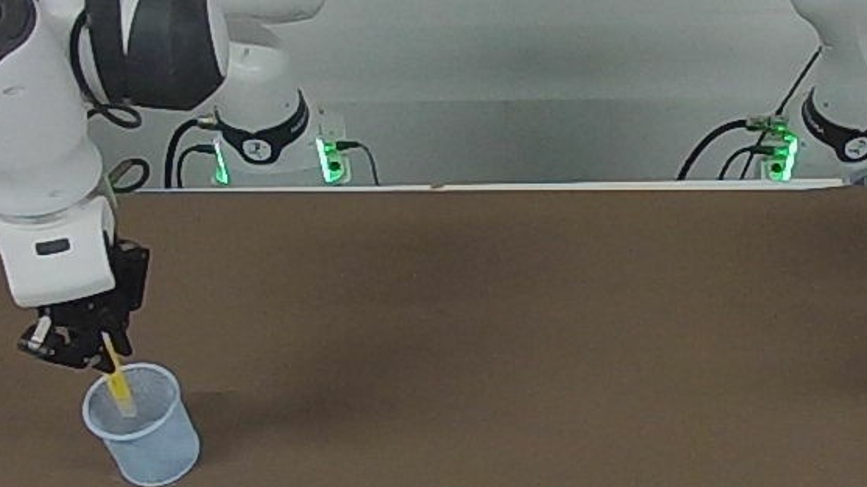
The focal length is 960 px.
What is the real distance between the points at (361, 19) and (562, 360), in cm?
98.0
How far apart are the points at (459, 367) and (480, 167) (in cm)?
105.6
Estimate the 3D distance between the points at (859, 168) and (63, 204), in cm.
105.2
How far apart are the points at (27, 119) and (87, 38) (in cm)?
8.4
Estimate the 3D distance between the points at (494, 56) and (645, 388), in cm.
100.0
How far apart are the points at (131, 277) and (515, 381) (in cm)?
41.4
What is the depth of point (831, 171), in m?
1.356
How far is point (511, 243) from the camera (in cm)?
118.7
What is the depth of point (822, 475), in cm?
100.9
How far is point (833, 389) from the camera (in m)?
1.071
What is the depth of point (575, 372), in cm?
107.7
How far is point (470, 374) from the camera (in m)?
1.074
